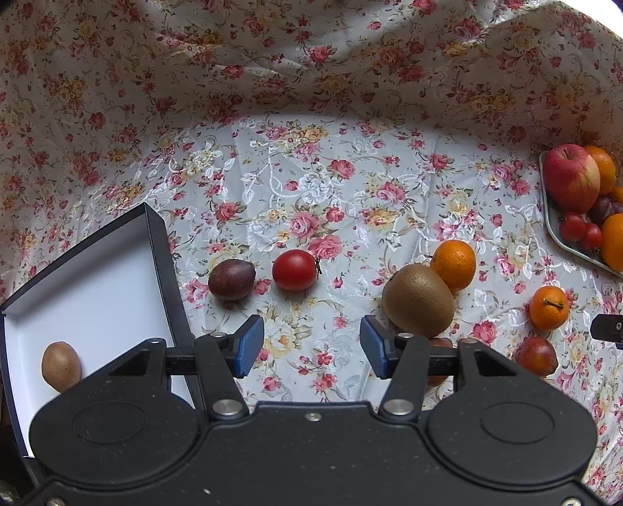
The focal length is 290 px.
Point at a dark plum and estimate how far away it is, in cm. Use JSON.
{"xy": [232, 279], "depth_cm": 22.3}
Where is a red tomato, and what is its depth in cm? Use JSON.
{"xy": [295, 269], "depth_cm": 22.5}
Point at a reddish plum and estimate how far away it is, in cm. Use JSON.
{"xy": [537, 355], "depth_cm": 17.5}
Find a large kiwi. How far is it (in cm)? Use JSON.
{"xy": [419, 301], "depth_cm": 18.8}
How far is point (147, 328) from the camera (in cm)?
23.3
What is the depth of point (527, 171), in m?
0.274
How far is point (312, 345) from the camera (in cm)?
22.3
